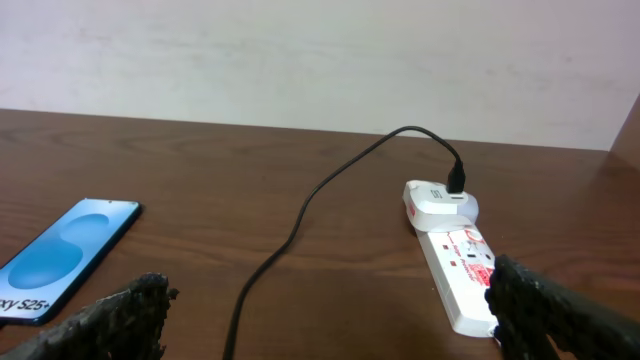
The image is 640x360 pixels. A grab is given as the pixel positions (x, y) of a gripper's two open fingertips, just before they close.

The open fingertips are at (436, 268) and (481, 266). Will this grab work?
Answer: No

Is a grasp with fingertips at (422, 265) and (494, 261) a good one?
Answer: Yes

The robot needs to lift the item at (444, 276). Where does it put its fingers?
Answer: [[417, 264], [497, 257]]

